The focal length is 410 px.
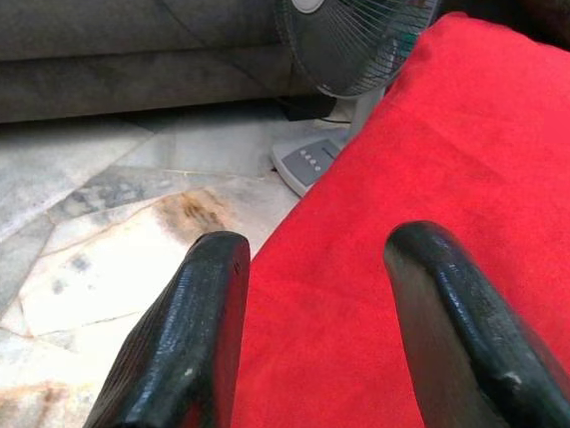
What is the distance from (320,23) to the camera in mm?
573

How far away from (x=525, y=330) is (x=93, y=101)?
2.894 feet

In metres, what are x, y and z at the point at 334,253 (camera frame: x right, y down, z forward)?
(0.041, 0.032, 0.330)

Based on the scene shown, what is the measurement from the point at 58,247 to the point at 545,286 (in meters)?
0.696

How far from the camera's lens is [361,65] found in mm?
596

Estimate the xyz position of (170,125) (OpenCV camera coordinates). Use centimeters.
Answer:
(-26.7, -20.5, 94.4)

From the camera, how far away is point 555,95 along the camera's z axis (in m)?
0.273

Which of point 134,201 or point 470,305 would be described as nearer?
point 470,305

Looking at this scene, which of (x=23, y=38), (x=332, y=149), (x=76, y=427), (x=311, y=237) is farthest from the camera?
(x=332, y=149)

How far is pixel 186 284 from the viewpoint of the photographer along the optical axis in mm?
70

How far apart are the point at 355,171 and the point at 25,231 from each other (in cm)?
61.4

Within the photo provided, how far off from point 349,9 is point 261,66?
1.101ft

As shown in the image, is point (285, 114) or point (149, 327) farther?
point (285, 114)

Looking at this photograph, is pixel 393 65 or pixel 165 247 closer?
pixel 393 65

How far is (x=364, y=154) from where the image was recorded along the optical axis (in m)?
0.358

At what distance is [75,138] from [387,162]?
0.775 m

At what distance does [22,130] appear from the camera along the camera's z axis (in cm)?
87.8

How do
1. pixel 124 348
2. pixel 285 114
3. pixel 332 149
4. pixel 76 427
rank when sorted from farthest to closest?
pixel 285 114, pixel 332 149, pixel 76 427, pixel 124 348

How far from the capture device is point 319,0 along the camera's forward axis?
0.554 meters

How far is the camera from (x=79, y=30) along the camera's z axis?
682mm

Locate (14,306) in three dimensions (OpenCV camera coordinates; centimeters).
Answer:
(-39.8, 13.6, 59.5)

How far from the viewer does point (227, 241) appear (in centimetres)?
9.0

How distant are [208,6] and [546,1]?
56.3 centimetres
